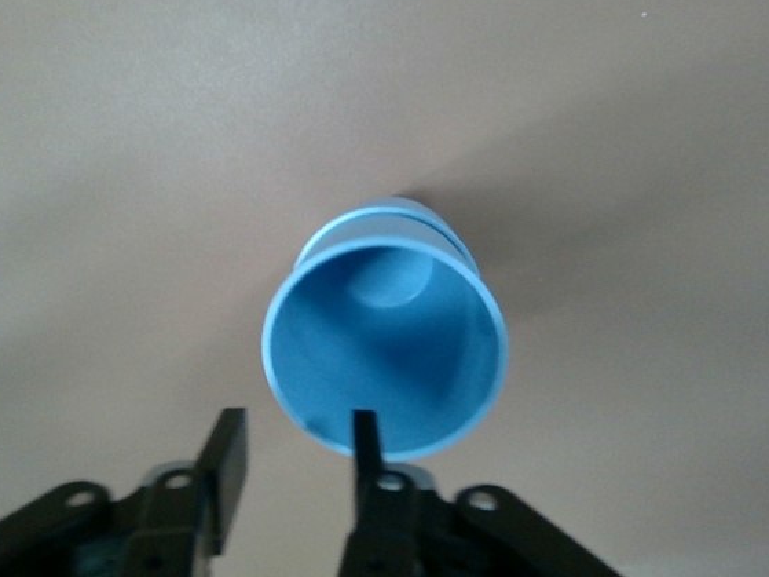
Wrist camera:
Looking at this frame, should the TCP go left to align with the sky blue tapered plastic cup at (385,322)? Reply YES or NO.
NO.
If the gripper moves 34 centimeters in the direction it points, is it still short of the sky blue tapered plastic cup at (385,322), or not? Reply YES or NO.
NO.
